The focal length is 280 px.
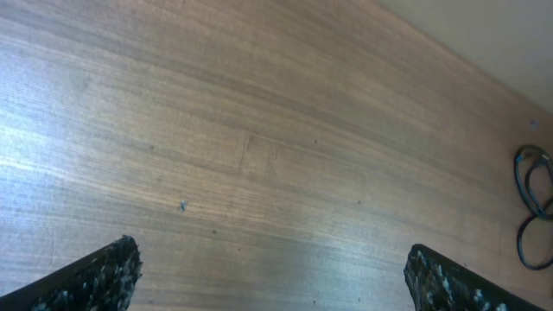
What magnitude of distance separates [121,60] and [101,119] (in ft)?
0.207

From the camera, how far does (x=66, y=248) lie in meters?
0.233

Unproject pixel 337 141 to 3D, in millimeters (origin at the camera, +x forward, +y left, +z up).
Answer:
(369, -79, 20)

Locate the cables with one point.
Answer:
(534, 207)

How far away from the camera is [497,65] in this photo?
525mm

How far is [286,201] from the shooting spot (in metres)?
0.324

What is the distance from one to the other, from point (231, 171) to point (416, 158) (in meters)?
0.289

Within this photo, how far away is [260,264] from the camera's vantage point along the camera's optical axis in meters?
0.299

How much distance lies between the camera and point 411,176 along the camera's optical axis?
0.416 meters

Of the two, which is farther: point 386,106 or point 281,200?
point 386,106

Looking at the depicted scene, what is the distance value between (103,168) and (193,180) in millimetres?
81

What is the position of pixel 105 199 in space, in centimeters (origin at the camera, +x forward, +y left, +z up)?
(25.0, 15.4, -3.9)

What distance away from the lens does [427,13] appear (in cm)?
45.1

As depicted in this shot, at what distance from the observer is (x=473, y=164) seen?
48.3cm

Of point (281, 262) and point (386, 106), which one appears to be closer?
point (281, 262)

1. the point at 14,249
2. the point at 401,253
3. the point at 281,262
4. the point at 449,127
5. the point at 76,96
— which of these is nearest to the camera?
the point at 14,249

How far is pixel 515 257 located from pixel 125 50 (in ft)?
2.220

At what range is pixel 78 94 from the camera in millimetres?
254
